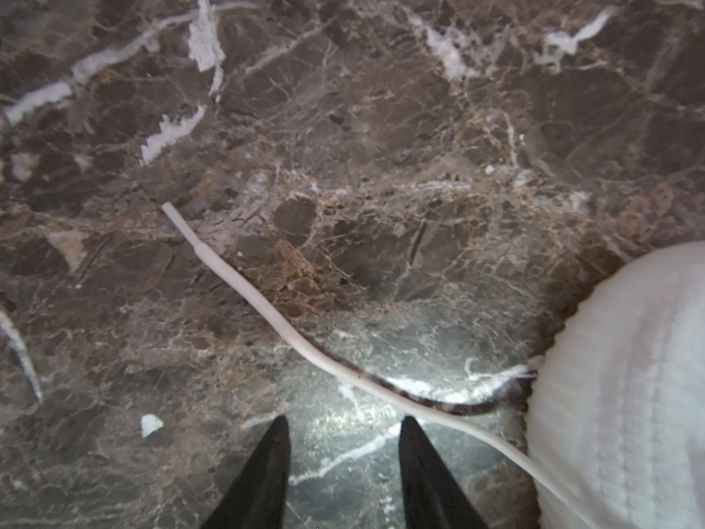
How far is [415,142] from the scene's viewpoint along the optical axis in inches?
4.47

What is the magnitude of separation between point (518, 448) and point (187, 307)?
16.0 cm

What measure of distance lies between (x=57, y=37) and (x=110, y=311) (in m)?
0.091

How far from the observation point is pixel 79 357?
11.6cm

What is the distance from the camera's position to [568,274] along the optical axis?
0.424 ft

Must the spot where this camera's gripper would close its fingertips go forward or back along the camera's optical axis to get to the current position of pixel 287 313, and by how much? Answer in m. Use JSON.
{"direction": "forward", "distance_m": 0.027}

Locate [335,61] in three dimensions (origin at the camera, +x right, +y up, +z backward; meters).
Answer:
(-0.006, 0.068, -0.106)

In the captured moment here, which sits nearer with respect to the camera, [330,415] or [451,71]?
[451,71]

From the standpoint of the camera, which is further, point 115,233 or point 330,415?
point 330,415

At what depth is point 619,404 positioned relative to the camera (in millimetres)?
107

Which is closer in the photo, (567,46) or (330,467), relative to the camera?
(567,46)

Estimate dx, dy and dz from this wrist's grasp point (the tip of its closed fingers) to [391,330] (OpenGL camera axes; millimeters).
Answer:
(20, 24, -32)

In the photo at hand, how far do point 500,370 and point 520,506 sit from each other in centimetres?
7.2

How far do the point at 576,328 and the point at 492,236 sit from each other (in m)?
0.047

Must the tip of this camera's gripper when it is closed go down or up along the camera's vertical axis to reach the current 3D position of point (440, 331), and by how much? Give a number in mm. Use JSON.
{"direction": "up", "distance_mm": 24}

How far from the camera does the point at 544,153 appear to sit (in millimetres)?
119

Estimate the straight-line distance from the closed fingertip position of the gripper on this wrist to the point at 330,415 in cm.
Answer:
3.9

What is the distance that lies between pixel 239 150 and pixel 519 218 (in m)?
0.112

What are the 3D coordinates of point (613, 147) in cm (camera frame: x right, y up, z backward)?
(10.3, 4.4, -12.1)

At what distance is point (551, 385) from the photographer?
0.407 ft

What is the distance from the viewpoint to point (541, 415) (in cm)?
12.8

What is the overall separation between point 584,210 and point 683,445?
81 millimetres

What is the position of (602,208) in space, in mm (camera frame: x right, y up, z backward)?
(102, 21, -125)

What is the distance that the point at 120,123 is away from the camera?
4.03 inches

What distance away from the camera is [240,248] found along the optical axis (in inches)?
4.50
